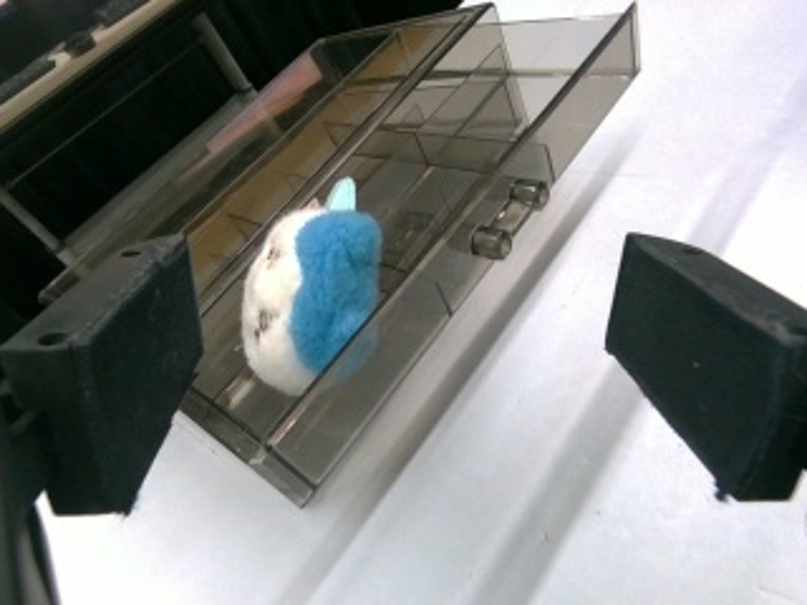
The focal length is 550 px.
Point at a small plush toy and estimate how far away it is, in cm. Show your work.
Pixel: (313, 270)
Opposite edges: (247, 356), (369, 215)
Apparent size = √((369 - 247)² + (356 - 215)²) = 186 px
True size ≈ 6.2 cm
Depth = focal length × true size / apparent size = 550 × 6.2 / 186 = 18.3 cm
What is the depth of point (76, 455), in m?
0.071
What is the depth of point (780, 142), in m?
0.267
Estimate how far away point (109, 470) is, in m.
0.074
